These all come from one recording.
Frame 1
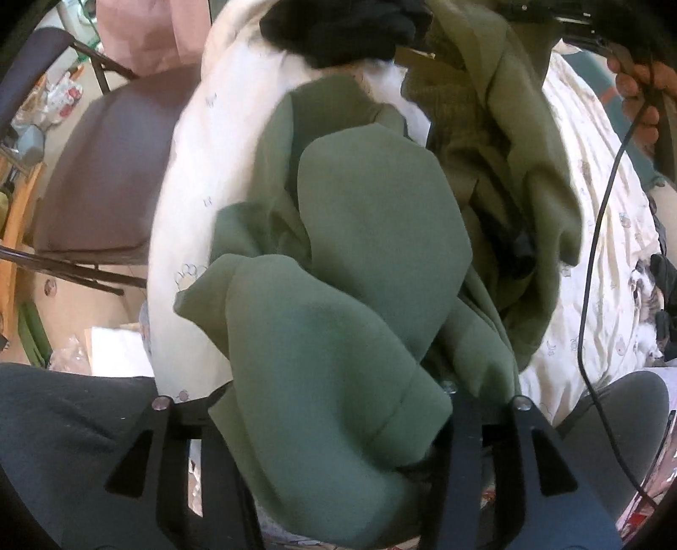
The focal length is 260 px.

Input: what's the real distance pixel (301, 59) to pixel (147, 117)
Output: 10.2 inches
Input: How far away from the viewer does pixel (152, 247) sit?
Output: 8.1 inches
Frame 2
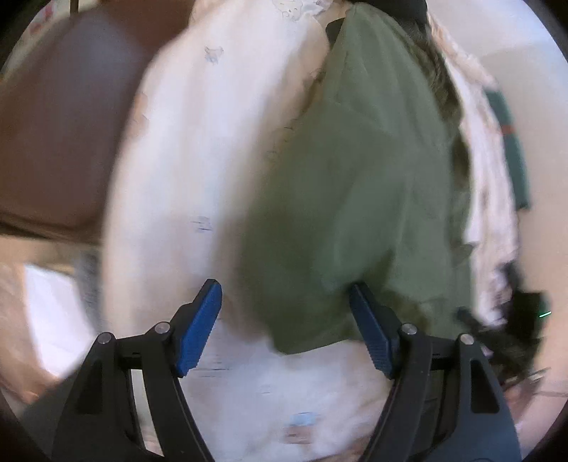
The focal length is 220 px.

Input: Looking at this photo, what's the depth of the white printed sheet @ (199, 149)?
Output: 4.2 inches
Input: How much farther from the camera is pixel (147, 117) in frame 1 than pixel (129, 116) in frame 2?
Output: 7.4 inches
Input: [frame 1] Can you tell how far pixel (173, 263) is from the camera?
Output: 7.8 inches
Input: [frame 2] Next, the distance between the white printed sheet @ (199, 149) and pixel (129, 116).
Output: 2.0 inches
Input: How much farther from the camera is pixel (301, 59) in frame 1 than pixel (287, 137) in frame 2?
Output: 5.1 inches
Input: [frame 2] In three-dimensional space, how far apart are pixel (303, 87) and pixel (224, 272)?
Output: 5.7 inches
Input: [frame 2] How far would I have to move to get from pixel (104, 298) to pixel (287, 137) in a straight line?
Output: 5.8 inches
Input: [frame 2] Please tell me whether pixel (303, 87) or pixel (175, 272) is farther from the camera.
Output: pixel (303, 87)
